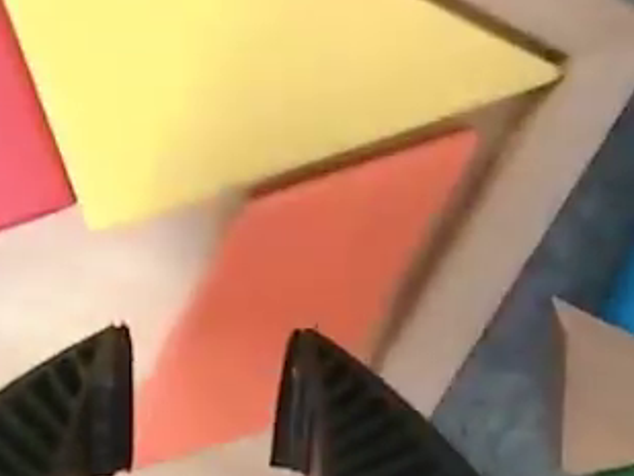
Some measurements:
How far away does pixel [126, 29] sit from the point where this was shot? 12.3 centimeters
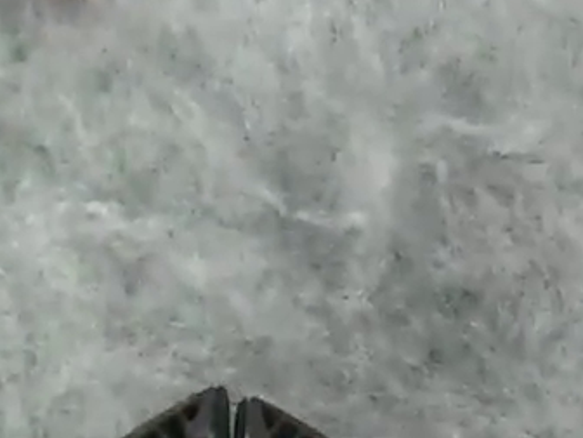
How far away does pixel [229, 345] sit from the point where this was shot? 14.1 centimeters
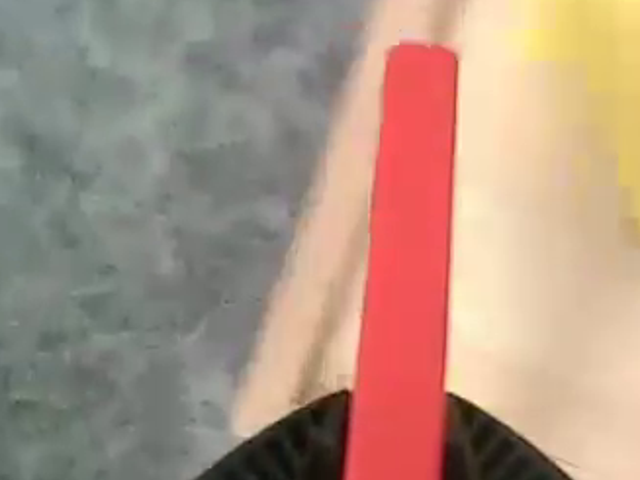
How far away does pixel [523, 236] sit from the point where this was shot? 16.0 centimeters
